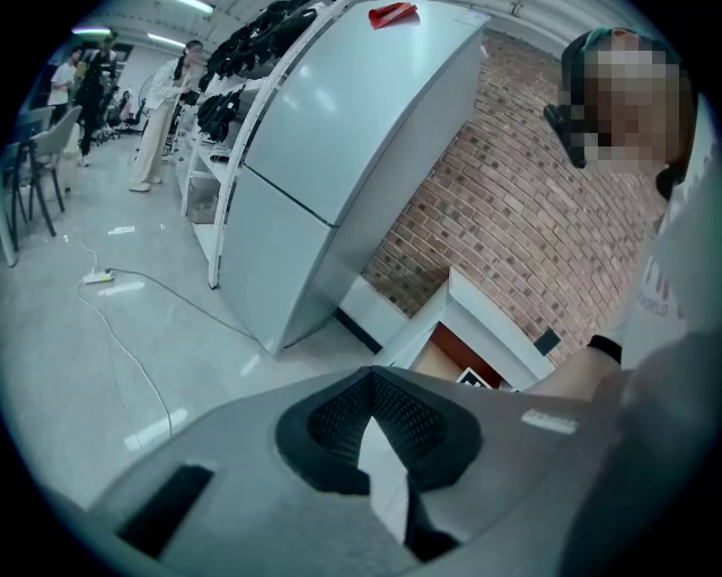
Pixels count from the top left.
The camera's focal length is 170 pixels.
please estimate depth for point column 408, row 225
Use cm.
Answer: Roughly 90.7 cm from the viewpoint.
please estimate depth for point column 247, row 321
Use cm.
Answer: Roughly 71.2 cm from the viewpoint.
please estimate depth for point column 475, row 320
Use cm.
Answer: Roughly 34.2 cm from the viewpoint.
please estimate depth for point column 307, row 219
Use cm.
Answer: Roughly 43.4 cm from the viewpoint.
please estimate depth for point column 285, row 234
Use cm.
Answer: Roughly 47.9 cm from the viewpoint.
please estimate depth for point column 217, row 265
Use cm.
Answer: Roughly 73.7 cm from the viewpoint.
